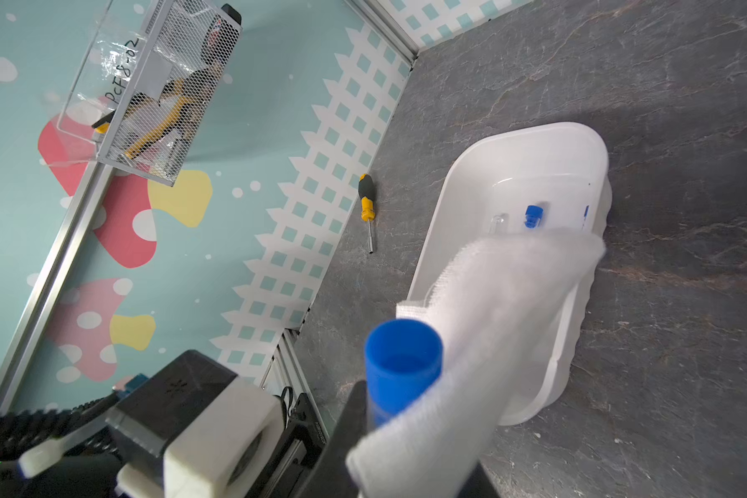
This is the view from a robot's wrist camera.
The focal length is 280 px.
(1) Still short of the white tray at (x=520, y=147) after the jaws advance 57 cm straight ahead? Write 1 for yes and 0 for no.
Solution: 0
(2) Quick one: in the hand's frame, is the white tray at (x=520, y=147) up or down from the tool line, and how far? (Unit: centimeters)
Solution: up by 4.0 cm
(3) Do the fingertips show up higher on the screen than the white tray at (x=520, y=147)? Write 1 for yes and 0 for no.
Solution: 0
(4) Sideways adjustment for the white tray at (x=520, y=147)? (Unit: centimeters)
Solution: right by 13.0 cm
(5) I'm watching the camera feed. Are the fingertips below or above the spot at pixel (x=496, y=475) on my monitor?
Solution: above
